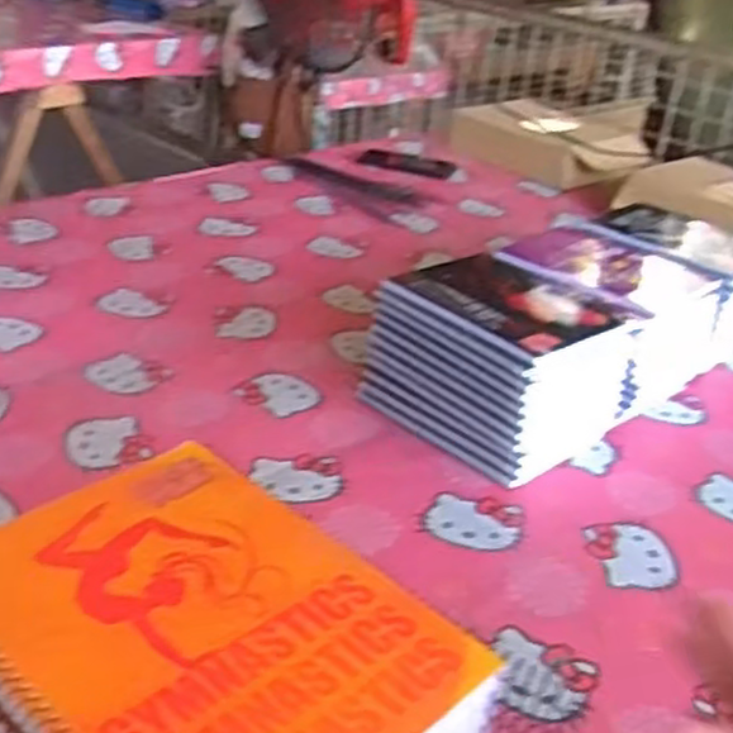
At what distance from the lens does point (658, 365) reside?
39.73 inches

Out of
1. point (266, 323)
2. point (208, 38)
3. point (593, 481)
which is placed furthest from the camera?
point (208, 38)

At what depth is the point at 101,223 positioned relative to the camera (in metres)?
1.399

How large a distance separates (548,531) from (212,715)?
521mm

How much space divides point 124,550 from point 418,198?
1253 mm

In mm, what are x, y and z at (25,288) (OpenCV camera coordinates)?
(-407, -94, 1167)

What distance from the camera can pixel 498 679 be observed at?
1.266 ft

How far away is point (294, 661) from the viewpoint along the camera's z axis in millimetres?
374

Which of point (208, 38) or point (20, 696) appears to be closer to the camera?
point (20, 696)

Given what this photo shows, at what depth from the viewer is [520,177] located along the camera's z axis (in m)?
1.707

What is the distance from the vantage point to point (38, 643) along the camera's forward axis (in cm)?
37.1

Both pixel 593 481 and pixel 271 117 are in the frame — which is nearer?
pixel 593 481

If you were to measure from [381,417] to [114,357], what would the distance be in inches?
11.56

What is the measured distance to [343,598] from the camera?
40.7 cm

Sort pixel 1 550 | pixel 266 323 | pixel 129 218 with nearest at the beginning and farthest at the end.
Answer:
1. pixel 1 550
2. pixel 266 323
3. pixel 129 218

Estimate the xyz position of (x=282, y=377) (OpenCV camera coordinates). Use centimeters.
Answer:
(-8.8, 1.2, 102.3)

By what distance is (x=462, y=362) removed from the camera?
902 millimetres

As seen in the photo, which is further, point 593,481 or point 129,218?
point 129,218

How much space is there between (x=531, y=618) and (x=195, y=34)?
7.966 feet

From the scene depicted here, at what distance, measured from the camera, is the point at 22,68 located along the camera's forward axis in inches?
93.41

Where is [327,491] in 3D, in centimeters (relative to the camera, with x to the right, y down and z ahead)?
(-3.4, 10.9, 85.0)

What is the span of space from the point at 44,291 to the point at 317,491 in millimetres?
500

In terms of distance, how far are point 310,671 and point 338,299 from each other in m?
0.855
